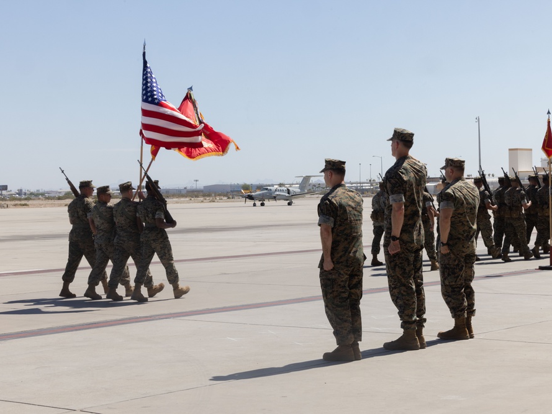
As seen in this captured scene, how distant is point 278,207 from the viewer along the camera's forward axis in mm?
70751

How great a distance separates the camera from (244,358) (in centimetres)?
735

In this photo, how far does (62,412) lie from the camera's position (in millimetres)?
5548

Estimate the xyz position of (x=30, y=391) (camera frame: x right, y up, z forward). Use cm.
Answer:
(-194, -146, 621)

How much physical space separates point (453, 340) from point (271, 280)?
6.27 meters

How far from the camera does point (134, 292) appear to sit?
1176 centimetres

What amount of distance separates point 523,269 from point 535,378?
915 cm

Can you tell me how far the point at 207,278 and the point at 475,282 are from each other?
4.85 metres

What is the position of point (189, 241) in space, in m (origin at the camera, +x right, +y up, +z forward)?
(-2.85, -1.13, 25.96)

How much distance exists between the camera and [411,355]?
7.28 m

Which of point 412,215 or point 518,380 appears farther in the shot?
point 412,215

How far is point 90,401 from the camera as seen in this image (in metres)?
5.86

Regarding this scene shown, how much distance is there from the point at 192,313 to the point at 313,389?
4.49 metres

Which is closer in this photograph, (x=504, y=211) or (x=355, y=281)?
(x=355, y=281)

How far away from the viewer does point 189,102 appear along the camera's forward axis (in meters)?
15.3

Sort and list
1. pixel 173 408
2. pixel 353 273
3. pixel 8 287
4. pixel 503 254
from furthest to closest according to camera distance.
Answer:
1. pixel 503 254
2. pixel 8 287
3. pixel 353 273
4. pixel 173 408

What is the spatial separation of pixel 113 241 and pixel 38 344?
3756 mm

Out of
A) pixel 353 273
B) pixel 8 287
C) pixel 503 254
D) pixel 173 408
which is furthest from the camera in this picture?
pixel 503 254

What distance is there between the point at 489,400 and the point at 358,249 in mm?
2144

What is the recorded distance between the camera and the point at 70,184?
1289 cm

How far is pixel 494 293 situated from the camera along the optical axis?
1151cm

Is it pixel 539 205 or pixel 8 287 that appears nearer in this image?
pixel 8 287

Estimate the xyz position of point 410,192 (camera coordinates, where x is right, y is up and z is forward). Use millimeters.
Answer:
(1288, 142, 7518)
